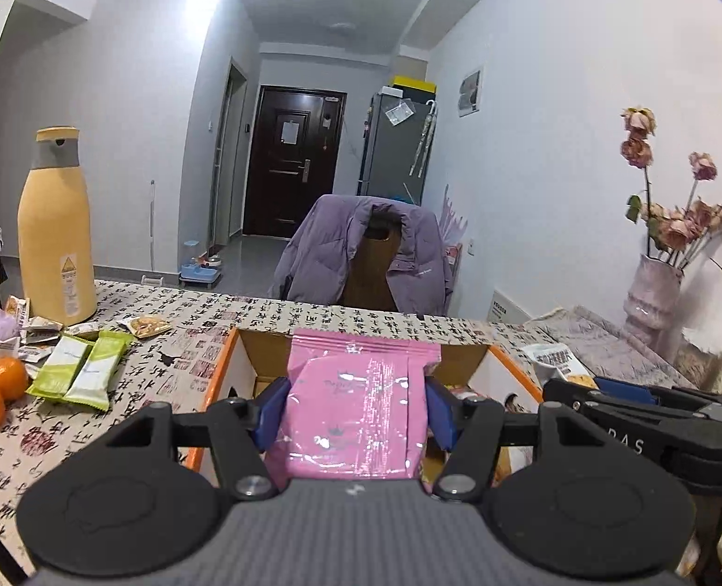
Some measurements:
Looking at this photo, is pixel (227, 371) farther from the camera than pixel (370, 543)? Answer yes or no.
Yes.

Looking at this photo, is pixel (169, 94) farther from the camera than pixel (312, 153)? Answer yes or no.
No.

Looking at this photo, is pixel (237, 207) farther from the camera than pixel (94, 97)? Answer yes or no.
Yes.

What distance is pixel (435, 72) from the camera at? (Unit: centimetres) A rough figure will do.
Around 283cm.

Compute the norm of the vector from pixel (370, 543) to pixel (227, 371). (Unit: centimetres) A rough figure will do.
Around 30cm.

